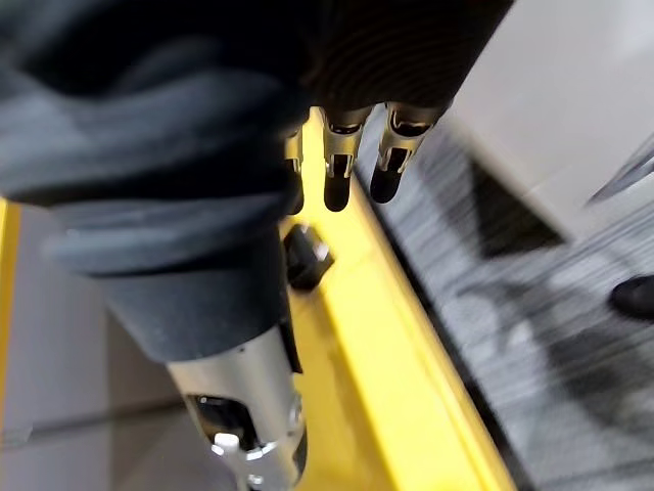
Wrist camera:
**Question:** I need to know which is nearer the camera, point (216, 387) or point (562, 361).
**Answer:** point (216, 387)

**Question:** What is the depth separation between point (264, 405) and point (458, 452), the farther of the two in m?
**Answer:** by 0.328 metres

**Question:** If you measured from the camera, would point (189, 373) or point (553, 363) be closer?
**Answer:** Point (189, 373) is closest.

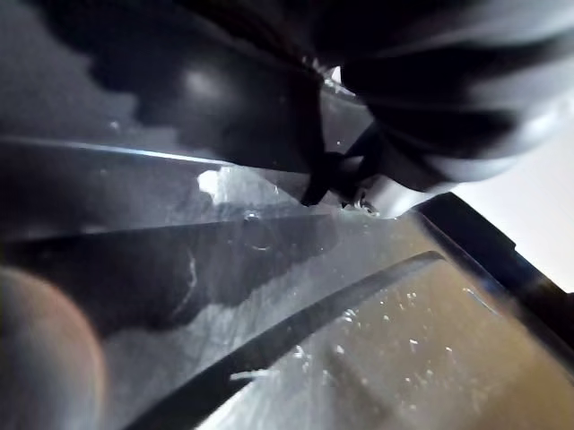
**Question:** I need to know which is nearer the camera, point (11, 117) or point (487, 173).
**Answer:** point (11, 117)

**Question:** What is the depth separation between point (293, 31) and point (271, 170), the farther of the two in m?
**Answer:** by 0.066 metres

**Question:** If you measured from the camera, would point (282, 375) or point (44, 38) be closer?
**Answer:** Point (44, 38) is closest.

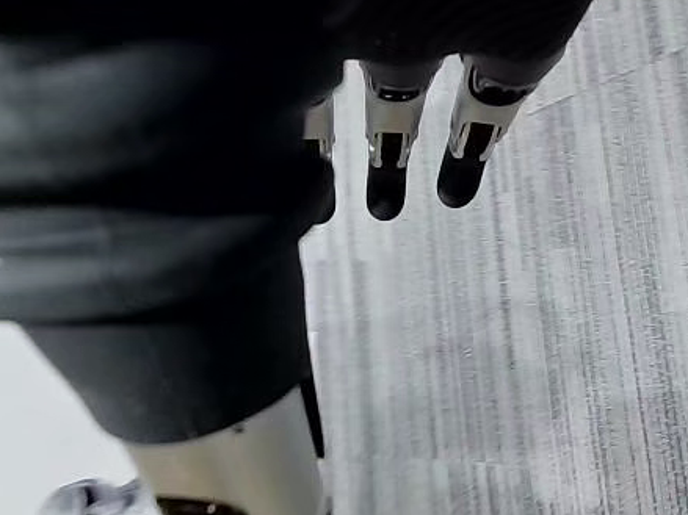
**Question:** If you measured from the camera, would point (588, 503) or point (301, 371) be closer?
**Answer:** Point (301, 371) is closest.

